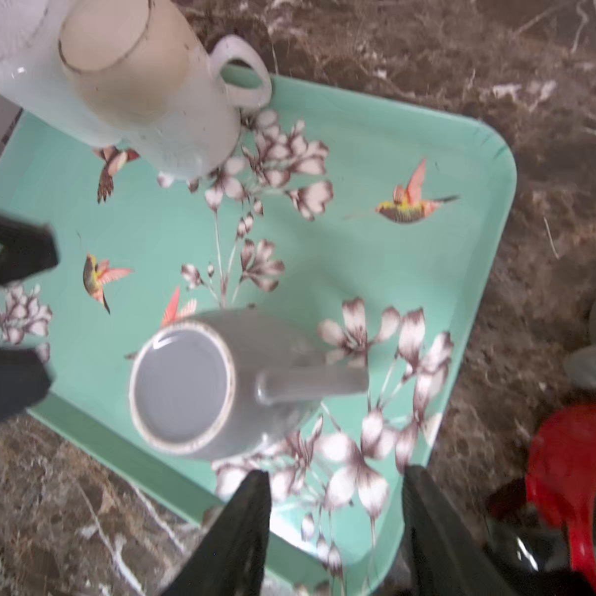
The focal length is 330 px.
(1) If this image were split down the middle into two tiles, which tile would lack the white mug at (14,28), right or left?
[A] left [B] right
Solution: B
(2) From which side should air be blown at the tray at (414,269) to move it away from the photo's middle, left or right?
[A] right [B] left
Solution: B
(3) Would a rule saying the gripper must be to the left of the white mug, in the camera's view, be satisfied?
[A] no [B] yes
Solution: A
